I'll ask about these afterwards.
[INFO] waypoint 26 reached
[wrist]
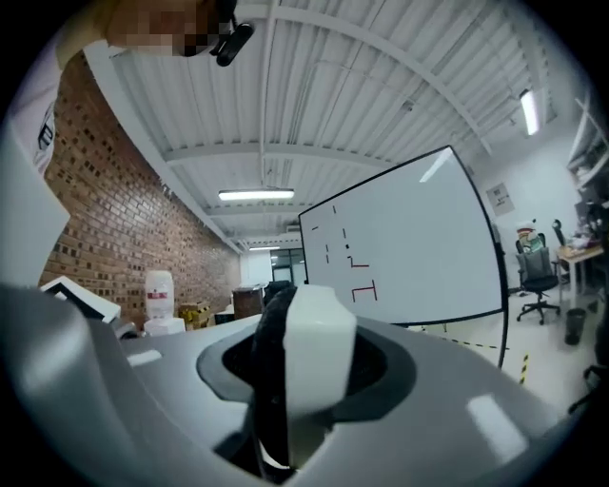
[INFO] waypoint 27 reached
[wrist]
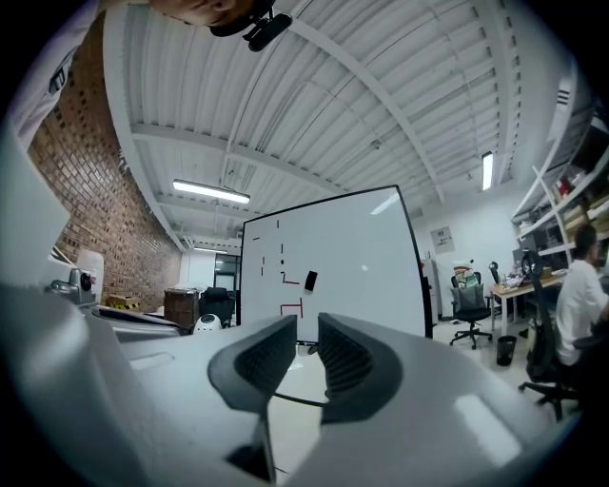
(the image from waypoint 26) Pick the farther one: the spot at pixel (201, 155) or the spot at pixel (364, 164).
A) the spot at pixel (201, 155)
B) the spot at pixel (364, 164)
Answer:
B
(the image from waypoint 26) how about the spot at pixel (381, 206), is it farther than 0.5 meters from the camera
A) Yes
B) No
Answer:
A
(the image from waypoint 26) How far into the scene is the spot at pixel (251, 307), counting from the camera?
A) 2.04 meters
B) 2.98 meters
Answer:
A
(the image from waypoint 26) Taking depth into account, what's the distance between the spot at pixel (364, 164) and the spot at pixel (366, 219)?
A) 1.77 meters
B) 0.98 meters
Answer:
A
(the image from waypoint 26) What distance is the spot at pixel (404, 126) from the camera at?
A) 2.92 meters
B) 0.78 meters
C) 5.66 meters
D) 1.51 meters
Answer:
D
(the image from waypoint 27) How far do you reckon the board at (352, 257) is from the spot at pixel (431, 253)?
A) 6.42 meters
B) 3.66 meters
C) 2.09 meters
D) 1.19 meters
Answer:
B
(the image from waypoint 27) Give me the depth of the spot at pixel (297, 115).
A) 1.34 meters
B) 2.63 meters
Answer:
A
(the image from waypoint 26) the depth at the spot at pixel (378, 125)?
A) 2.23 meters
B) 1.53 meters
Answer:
B
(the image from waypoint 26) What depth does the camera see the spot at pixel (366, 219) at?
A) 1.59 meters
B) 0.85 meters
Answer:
B
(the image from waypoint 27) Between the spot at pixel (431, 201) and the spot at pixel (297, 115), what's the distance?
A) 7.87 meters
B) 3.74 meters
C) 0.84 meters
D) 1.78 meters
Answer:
B
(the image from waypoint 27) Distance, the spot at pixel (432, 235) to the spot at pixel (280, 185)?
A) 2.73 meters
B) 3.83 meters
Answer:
B
